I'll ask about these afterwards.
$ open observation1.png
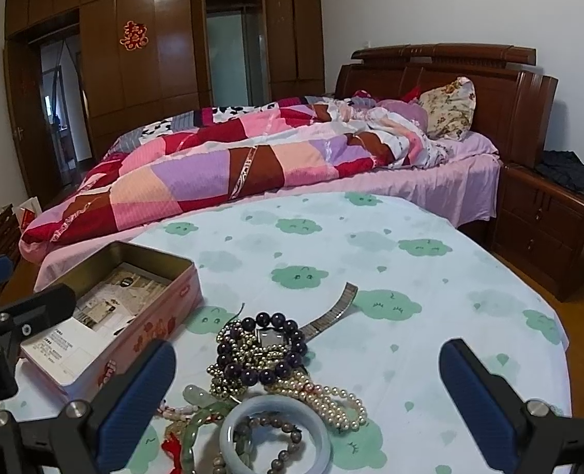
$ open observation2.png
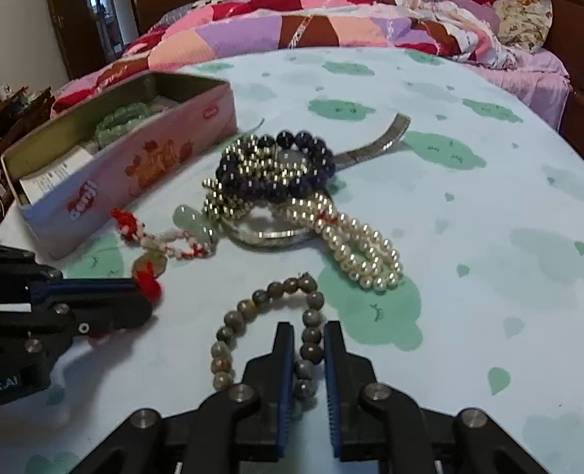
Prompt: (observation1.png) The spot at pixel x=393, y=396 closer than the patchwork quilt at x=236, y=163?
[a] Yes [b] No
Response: [a] Yes

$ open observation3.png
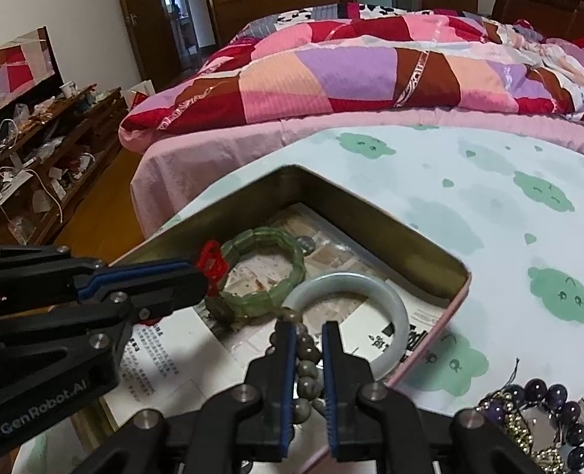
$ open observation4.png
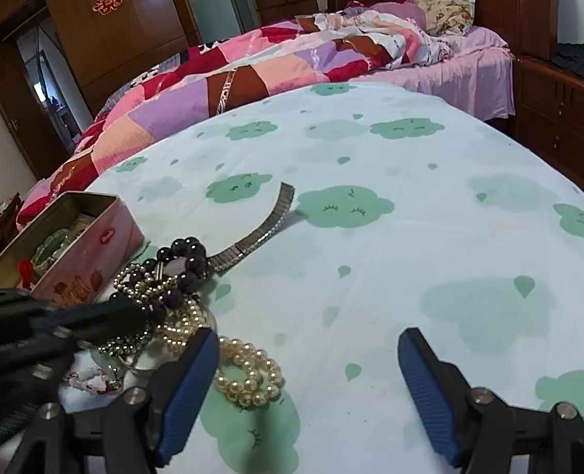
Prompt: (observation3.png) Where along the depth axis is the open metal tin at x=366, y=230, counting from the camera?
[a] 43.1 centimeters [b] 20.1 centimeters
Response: [b] 20.1 centimeters

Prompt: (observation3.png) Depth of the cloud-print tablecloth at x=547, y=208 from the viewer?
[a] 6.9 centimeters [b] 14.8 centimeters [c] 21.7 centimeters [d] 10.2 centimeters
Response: [c] 21.7 centimeters

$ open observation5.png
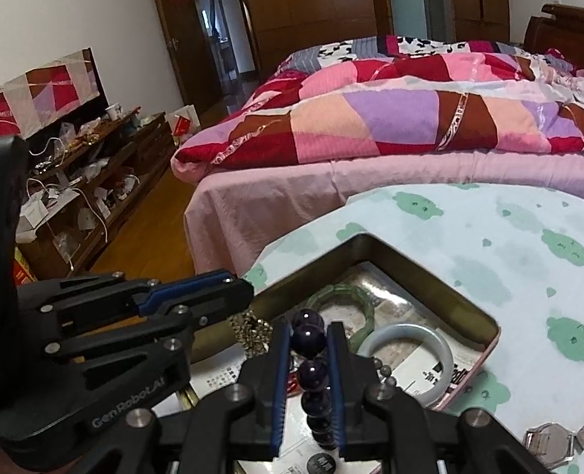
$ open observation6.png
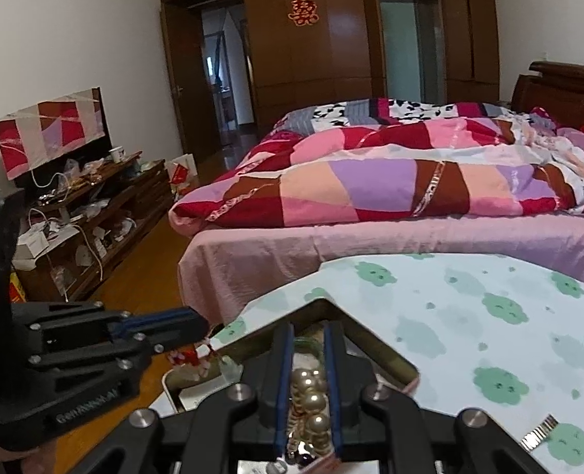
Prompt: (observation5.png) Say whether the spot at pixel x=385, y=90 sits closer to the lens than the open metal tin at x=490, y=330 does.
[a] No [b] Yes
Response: [a] No

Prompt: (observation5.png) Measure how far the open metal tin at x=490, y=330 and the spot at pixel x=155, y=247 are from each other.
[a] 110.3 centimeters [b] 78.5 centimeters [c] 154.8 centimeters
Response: [c] 154.8 centimeters

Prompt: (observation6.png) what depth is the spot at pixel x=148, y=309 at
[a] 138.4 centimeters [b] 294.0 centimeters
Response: [a] 138.4 centimeters

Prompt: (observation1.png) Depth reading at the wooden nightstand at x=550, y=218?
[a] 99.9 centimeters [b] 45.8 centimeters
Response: [a] 99.9 centimeters

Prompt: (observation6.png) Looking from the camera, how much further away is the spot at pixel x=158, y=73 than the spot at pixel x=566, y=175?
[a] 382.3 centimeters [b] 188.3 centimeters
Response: [b] 188.3 centimeters

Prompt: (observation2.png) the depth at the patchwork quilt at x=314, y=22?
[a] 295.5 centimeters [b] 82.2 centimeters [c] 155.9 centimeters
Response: [b] 82.2 centimeters

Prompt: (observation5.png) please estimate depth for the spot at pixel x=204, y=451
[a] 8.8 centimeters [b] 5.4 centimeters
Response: [b] 5.4 centimeters

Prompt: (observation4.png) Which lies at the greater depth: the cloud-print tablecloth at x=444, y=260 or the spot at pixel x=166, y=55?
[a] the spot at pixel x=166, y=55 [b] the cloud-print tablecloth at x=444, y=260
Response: [a] the spot at pixel x=166, y=55

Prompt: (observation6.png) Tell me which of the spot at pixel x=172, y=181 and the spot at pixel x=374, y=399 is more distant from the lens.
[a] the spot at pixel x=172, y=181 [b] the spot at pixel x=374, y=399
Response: [a] the spot at pixel x=172, y=181

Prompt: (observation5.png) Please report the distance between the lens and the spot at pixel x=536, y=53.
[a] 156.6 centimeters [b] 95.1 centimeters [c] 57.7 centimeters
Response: [a] 156.6 centimeters

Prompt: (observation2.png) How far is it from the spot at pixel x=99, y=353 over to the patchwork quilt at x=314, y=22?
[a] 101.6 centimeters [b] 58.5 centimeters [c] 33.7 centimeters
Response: [a] 101.6 centimeters

